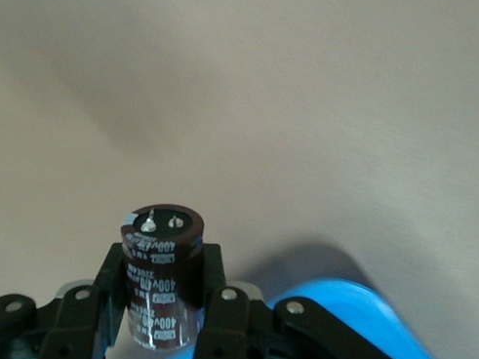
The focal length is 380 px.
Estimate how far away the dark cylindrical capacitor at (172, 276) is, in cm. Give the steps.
Physical size ≈ 2.6 cm
Edges: (127, 276), (202, 276)
Size in the image = 202 - 127 = 75 px
Distance = focal length · physical size / size in the image = 380 · 2.6 / 75 = 13.2 cm
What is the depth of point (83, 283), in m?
0.126
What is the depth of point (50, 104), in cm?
27.1
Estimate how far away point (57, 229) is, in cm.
29.4
